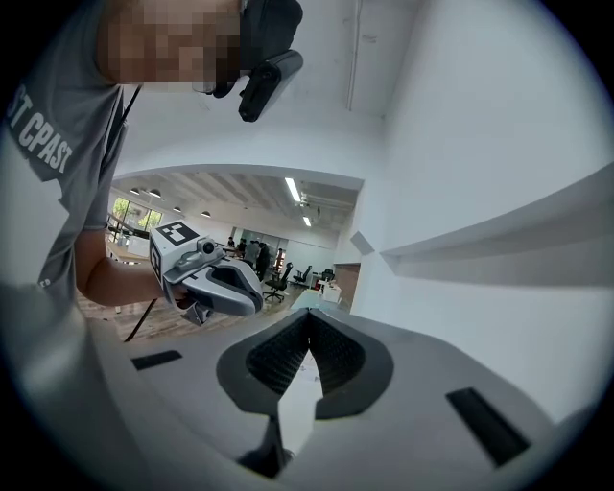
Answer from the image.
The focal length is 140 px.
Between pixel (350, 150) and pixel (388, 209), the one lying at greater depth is pixel (350, 150).
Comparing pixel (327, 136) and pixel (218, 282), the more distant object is pixel (327, 136).
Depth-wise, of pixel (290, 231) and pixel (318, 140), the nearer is pixel (318, 140).
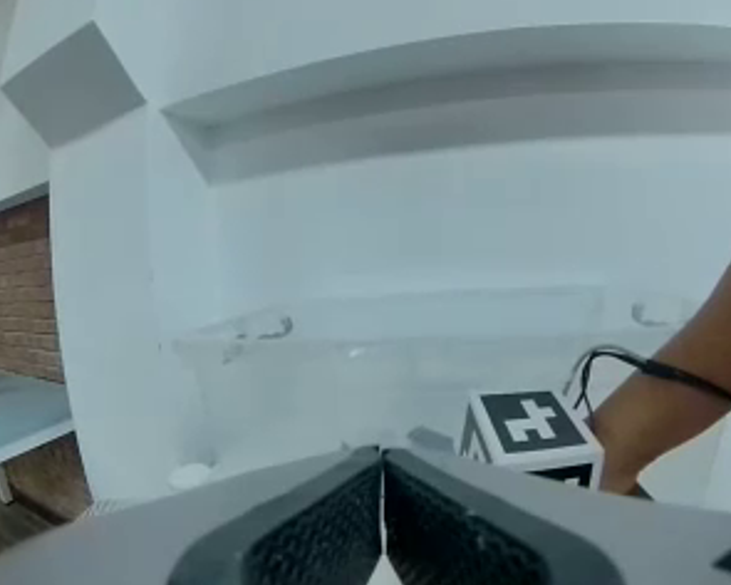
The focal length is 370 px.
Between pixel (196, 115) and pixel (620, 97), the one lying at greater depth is pixel (196, 115).
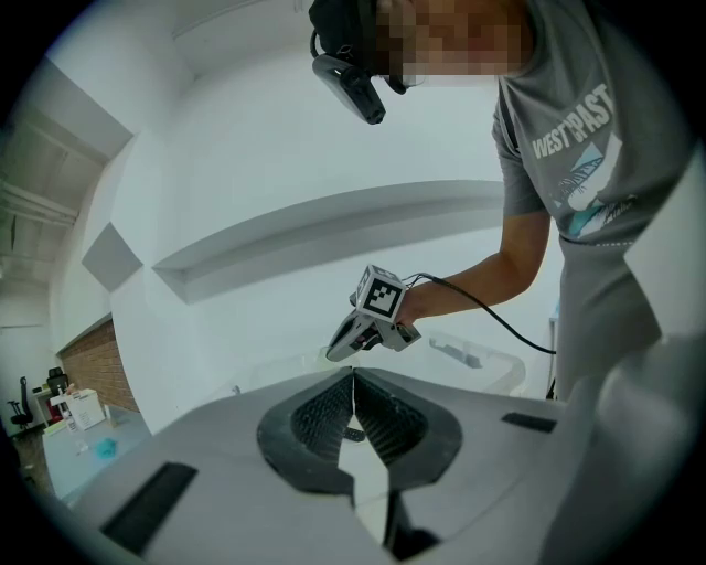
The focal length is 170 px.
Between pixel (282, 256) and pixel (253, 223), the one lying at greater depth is pixel (282, 256).
